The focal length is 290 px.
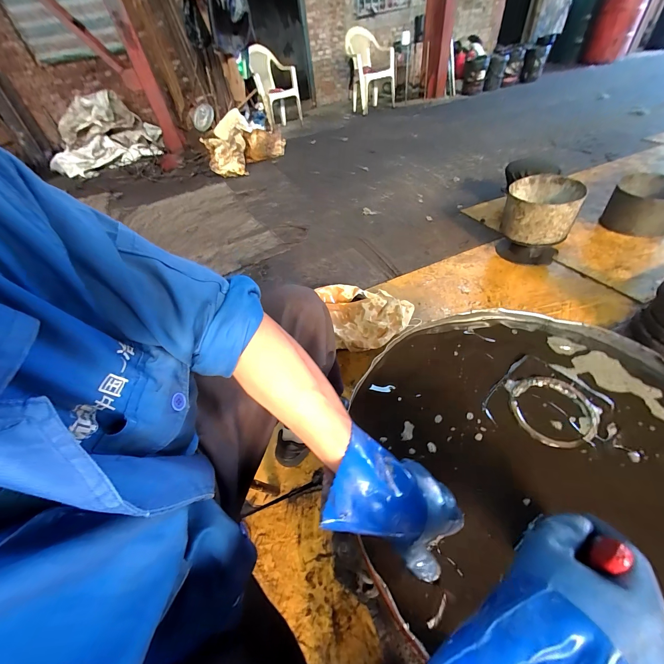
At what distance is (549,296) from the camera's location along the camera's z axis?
1.200 m

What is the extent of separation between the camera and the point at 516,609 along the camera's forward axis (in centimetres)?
18.8

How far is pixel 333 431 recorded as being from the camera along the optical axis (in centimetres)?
32.0

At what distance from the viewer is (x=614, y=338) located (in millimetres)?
538

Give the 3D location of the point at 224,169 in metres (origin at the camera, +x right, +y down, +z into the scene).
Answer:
(-0.900, -1.355, 2.421)

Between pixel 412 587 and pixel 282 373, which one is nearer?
pixel 282 373

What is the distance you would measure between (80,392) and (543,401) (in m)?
0.606

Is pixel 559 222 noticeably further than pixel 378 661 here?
Yes

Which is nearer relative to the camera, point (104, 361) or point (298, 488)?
point (104, 361)

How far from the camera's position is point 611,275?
124.3 cm

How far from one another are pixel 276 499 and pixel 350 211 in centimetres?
168.4

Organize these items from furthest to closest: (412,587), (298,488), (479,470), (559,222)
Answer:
(559,222), (298,488), (479,470), (412,587)

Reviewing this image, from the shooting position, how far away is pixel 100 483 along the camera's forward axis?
0.565 feet

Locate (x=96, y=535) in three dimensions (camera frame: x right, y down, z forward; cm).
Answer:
(-15.8, 13.6, 19.4)

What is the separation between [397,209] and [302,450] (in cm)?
159.4

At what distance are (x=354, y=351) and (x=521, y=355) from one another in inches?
23.79

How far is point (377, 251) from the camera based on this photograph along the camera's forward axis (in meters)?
1.543

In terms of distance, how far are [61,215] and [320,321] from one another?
1.256ft

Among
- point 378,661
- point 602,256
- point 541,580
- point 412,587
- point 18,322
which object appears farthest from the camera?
point 602,256

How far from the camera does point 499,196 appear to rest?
178.7 centimetres

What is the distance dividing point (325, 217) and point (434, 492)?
1.734m

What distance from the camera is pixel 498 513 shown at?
0.381 metres

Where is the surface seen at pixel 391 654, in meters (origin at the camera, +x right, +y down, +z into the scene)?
(0.116, 0.628, 0.564)
